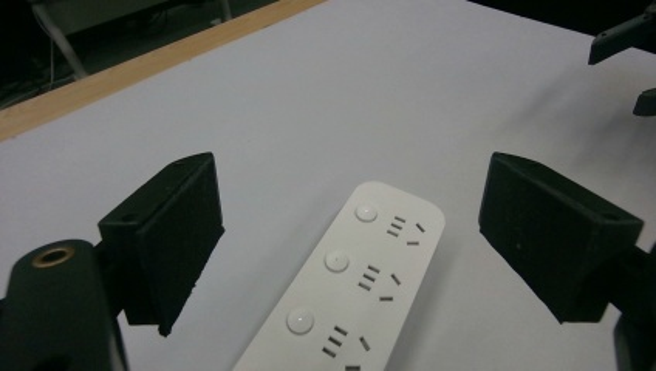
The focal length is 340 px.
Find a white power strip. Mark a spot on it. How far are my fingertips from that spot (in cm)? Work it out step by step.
Where the fingertips would meet: at (342, 171), depth ≈ 10.8 cm
White power strip: at (333, 325), depth ≈ 18.7 cm
Forward = object depth - fingertip depth = 18.7 - 10.8 = 7.9 cm
Right of the fingertips ≈ -0.2 cm
Down from the fingertips ≈ 8.3 cm
Straight-line distance = √(forward² + right² + down²) = √(7.9² + (-0.2)² + 8.3²) = 11.5 cm
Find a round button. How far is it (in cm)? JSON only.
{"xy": [302, 317], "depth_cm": 18.9}
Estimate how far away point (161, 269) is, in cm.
7.2
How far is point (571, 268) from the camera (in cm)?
7.3
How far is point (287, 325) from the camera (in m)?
0.187
